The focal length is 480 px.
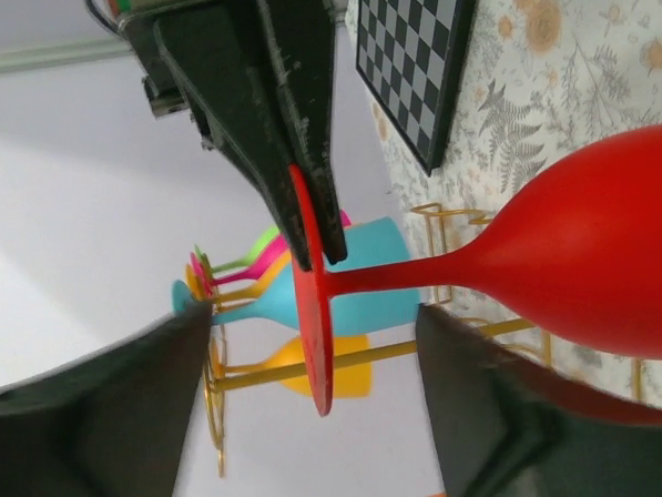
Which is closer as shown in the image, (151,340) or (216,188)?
(151,340)

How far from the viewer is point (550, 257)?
5.43 inches

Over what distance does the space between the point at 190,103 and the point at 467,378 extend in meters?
0.146

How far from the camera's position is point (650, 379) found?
37.8cm

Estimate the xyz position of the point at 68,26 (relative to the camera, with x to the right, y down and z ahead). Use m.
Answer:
(-0.445, -0.376, 0.793)

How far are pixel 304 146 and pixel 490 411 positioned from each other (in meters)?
0.082

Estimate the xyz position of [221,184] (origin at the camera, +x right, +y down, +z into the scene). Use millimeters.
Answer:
(-193, -111, 834)

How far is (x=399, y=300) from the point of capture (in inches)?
13.21

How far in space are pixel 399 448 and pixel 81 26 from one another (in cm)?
89.3

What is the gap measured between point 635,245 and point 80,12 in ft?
2.948

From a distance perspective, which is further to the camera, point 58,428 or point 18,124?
point 18,124

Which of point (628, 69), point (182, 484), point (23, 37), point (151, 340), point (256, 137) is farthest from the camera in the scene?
point (23, 37)

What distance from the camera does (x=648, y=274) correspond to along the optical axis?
129mm

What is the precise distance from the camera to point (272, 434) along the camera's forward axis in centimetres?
76.0

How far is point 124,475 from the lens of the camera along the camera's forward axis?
8.2cm

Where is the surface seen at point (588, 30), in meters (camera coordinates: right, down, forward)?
(0.196, -0.166, 0.366)

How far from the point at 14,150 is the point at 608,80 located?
2.828 feet

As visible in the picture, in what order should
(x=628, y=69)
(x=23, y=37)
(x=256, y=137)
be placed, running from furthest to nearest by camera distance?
(x=23, y=37)
(x=628, y=69)
(x=256, y=137)

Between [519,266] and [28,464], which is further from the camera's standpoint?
[519,266]

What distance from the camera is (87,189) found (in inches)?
31.38

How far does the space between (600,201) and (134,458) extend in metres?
0.133

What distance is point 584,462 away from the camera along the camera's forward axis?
0.182ft

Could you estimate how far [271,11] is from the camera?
0.131 meters
